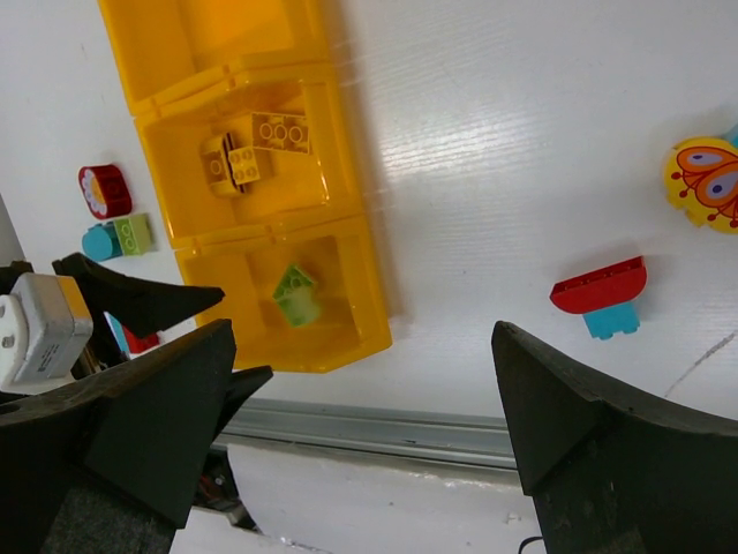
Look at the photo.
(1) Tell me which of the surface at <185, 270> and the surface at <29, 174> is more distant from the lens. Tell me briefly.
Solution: The surface at <29, 174> is deeper.
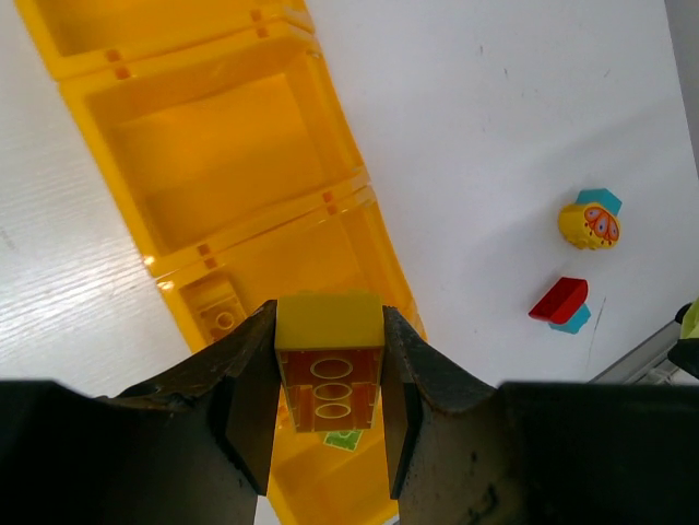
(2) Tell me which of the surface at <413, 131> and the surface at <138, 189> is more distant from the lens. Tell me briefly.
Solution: The surface at <413, 131> is deeper.
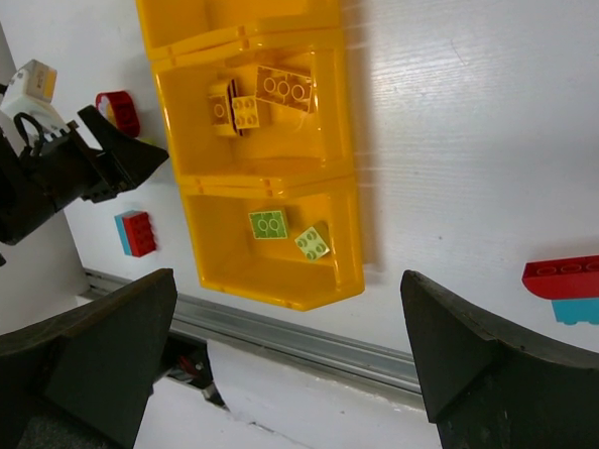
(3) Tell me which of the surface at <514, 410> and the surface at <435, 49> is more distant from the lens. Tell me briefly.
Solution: The surface at <435, 49> is deeper.
